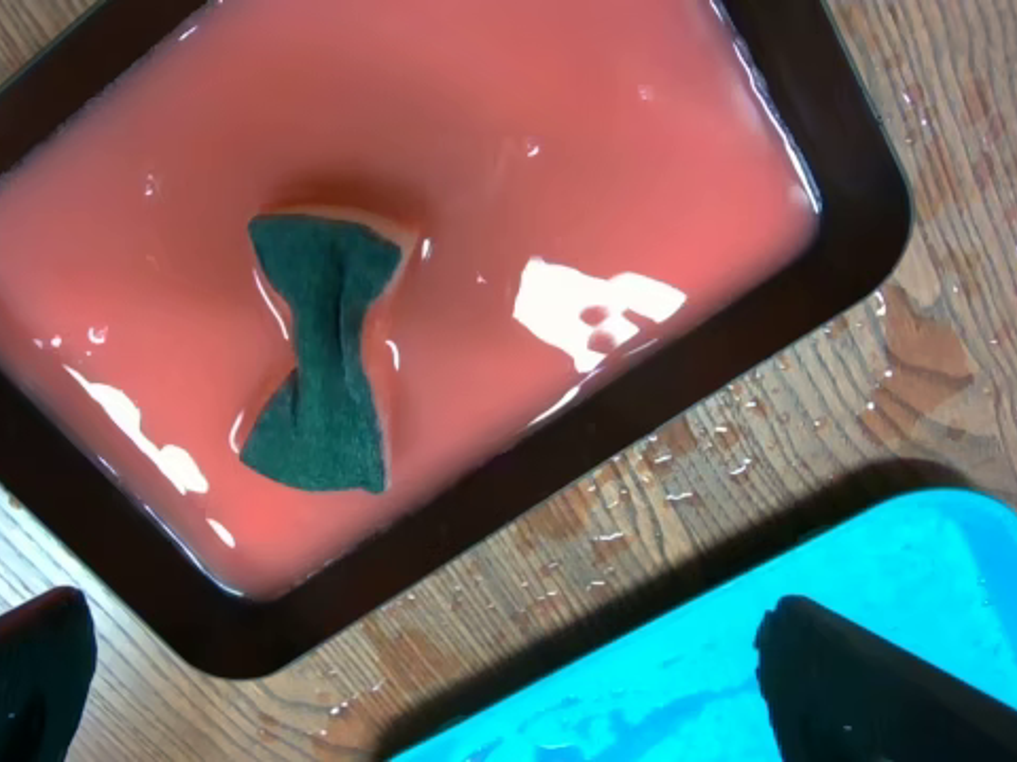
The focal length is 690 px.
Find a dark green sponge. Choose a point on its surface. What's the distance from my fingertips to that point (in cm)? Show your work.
Where the fingertips would meet: pixel (421, 626), depth: about 9.5 cm
Dark green sponge: pixel (329, 261), depth: about 20.3 cm
Ahead = object depth - fingertip depth = 20.3 - 9.5 = 10.8 cm
Right of the fingertips: about -2.8 cm
Down from the fingertips: about -7.0 cm
Straight-line distance = sqrt(ahead^2 + right^2 + down^2) = sqrt(10.8^2 + (-2.8)^2 + (-7.0)^2) = 13.2 cm
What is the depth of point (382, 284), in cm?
20.7
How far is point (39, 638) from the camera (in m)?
0.082
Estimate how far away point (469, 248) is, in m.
0.227
